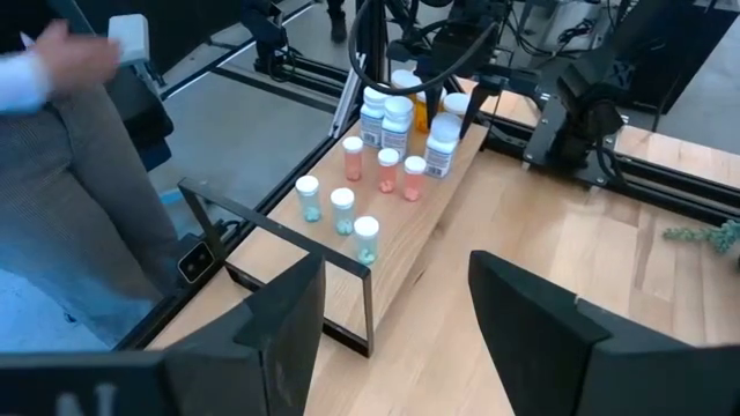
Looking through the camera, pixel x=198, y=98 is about 223.5 centimetres away.
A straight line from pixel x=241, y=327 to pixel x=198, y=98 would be 248.8 centimetres long.
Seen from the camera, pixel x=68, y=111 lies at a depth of 62.8 centimetres.
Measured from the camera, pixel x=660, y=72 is 197.0 centimetres away.
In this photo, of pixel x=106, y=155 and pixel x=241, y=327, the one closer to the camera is pixel x=241, y=327.
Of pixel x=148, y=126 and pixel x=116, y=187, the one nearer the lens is pixel x=116, y=187.
